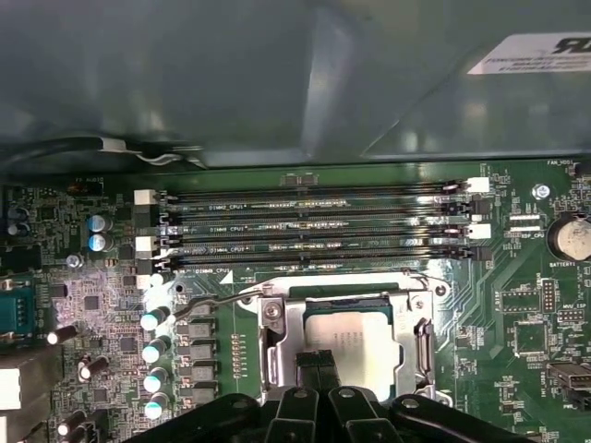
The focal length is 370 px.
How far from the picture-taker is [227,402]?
10.3 cm

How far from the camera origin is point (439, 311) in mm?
178

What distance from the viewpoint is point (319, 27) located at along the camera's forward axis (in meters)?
0.060

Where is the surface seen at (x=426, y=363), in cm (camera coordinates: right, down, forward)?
(6.3, 6.5, 17.3)

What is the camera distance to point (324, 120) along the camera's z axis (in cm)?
11.3

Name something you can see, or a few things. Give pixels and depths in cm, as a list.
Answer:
- cpu [365, 335]: 17.0 cm
- capacitors [155, 351]: 16.7 cm

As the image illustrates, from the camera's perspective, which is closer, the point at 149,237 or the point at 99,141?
the point at 99,141

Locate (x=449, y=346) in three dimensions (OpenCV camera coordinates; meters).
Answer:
(0.076, 0.060, 0.179)

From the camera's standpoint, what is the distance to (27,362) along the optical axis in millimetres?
152

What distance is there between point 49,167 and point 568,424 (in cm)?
27.1

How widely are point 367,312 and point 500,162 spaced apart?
0.323ft

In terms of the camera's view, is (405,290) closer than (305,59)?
No

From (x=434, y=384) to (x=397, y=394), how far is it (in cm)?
2.0

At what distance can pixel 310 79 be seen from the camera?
83 mm

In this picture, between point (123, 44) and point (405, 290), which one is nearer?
point (123, 44)

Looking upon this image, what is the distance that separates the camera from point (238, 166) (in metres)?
0.177

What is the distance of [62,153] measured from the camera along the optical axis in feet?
0.435

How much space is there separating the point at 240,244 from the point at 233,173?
0.110 feet
